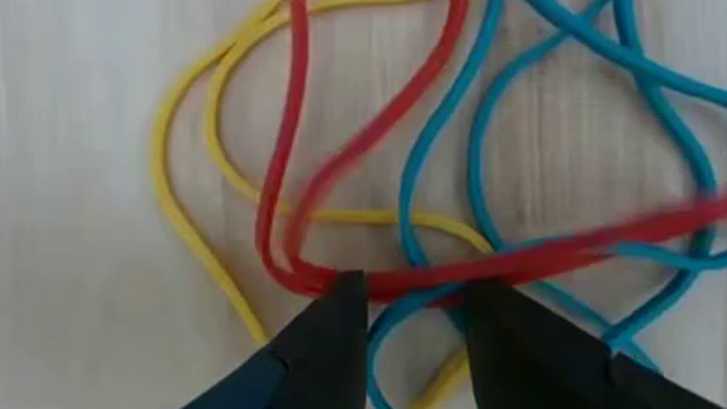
the camera and point (62, 316) less than 0.05 m apart?

no

Straight-line distance, point (506, 220) to point (185, 305) in m?

~0.059 m

Checking: how far is point (694, 385) from point (127, 257) in m?

~0.107 m

How far from the camera would you say point (344, 149) is in m?

~0.105 m

Where along the depth axis is point (506, 220), counting from the camera in m?

~0.108 m

Camera-to-point (408, 86) range in m?

~0.104 m

Can you tell how far point (127, 257) is from the camera in m?

~0.104 m

Compute the depth of point (694, 385) in camera coordinates. Measure in m.

~0.114 m

